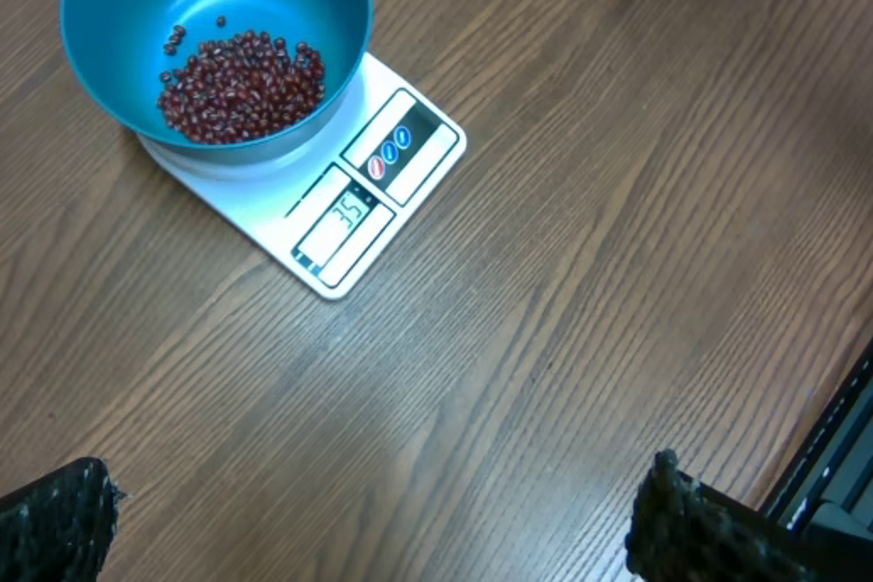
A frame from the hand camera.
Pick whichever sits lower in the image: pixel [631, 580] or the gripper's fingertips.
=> pixel [631, 580]
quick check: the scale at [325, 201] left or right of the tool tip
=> left
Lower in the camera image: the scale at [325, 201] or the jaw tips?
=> the jaw tips
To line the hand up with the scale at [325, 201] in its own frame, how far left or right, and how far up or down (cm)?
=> 3.8 centimetres to the left, then 3.1 centimetres down
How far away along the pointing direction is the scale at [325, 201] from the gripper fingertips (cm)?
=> around 28.3 centimetres
